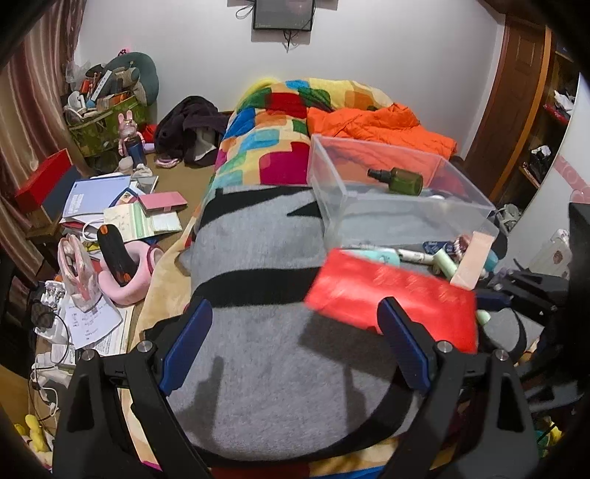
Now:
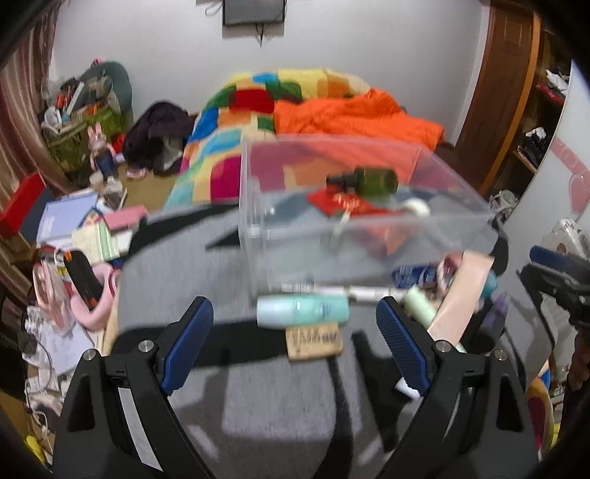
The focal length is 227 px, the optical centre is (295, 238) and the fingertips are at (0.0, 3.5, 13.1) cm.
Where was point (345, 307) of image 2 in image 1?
[397, 259]
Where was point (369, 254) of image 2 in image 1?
[407, 230]
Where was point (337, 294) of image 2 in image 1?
[391, 251]
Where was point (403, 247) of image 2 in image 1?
[429, 229]
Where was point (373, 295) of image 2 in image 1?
[413, 255]
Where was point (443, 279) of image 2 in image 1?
[459, 250]
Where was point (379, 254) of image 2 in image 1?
[413, 231]
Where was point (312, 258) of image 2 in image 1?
[371, 228]
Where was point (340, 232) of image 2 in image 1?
[389, 212]
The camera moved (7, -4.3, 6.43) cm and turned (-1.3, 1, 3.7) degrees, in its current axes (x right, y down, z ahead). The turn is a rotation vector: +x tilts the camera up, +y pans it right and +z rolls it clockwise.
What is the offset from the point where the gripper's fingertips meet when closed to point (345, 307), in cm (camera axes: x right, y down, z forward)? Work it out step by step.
Match in image 1: (397, 259)
Lens distortion: small
With the camera's turn undone = (397, 259) rotated by (1.3, -1, -3.7) degrees = (393, 247)
Parallax in y = 247 - 307 = -60 px
Pixels from centre = 247 - 238 = 9 px
Depth = (focal length × move down - pixels from centre × move ahead) / parallax = (227 × (-4.3) - 9 × 6.43) / (-60) = (-976.1 - 57.87) / (-60) = -1033.97 / (-60) = 17.2 cm
Right of the camera ≈ 4.0 cm
Down from the camera ≈ 5.6 cm
From the fingertips = (right, down, depth) - fingertips = (4.0, 5.6, 17.2) - (0.0, 3.5, 13.1) = (4.0, 2.1, 4.1) cm
Between the fingers? no
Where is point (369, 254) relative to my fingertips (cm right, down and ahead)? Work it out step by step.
Match in image 1: (407, 230)
Lens distortion: too large to triangulate
Depth by eye ≈ 18.1 cm
Right of the camera ≈ 6.1 cm
Down from the camera ≈ 1.4 cm
From the fingertips = (right, down, depth) - fingertips = (6.1, 1.4, 18.1) - (0.0, 3.5, 13.1) = (6.1, -2.1, 5.0) cm
Between the fingers? no
